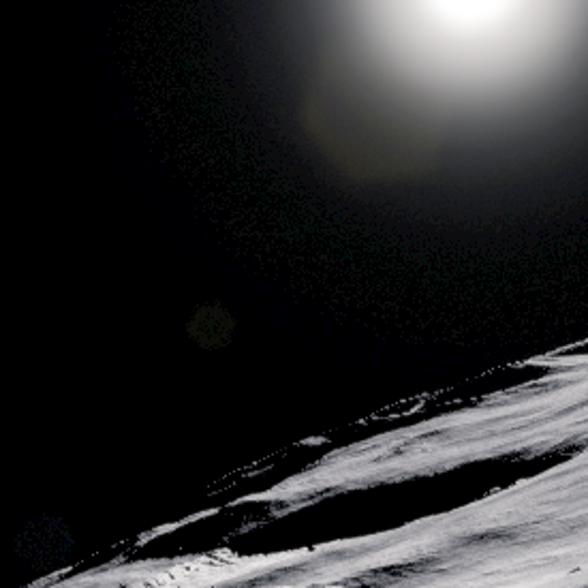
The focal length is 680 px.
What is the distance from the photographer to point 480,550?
61271mm

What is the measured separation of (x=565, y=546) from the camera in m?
51.9

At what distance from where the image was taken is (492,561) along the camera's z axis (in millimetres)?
55402

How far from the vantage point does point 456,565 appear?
192ft

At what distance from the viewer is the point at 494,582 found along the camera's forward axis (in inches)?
1787
